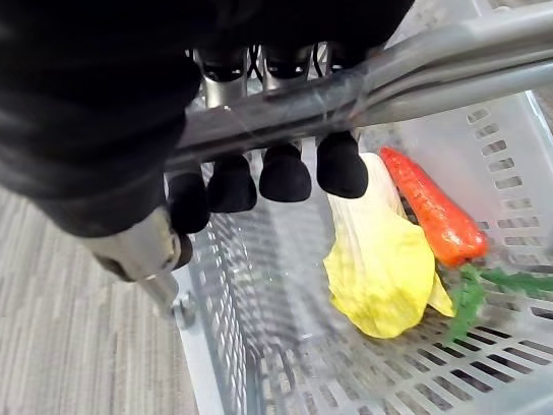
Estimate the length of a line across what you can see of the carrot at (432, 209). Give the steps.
Real size ≈ 14.1 cm
Endpoints: (385, 147), (469, 258)
Apparent size = √((469 - 385)² + (258 - 147)²) = 139 px
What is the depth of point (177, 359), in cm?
61.8
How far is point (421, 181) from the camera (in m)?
0.317
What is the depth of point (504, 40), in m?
0.078
